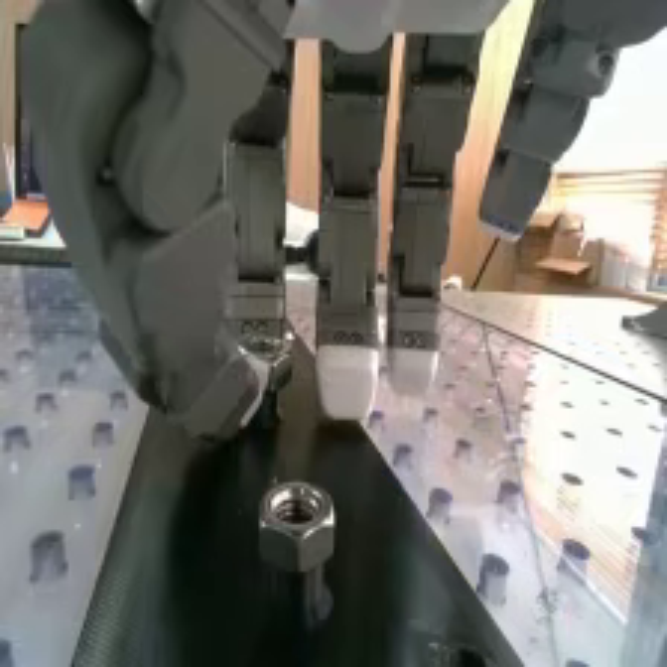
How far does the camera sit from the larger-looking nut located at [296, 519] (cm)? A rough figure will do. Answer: About 7 cm.
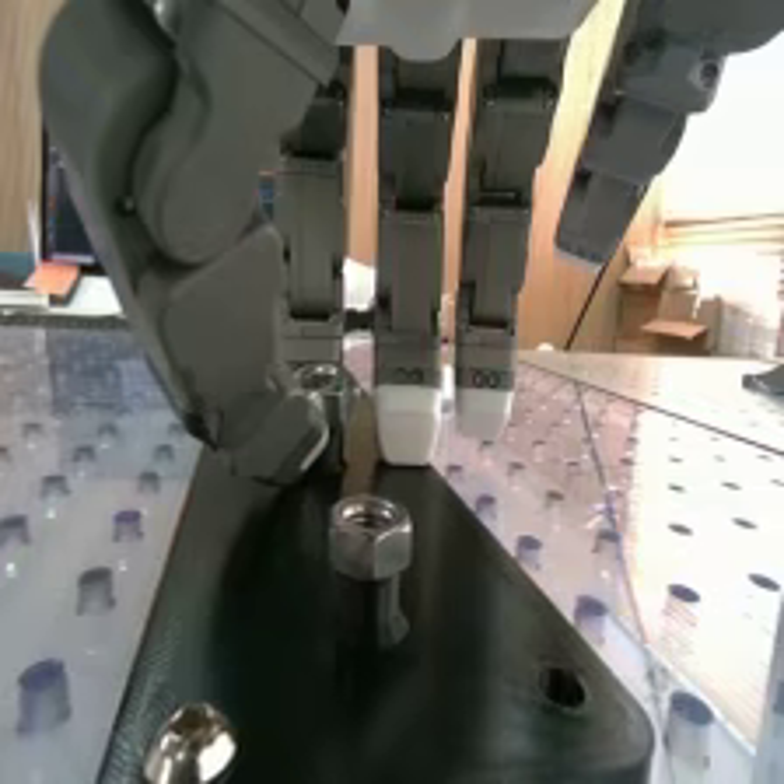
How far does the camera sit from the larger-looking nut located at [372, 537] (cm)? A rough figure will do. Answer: About 7 cm.
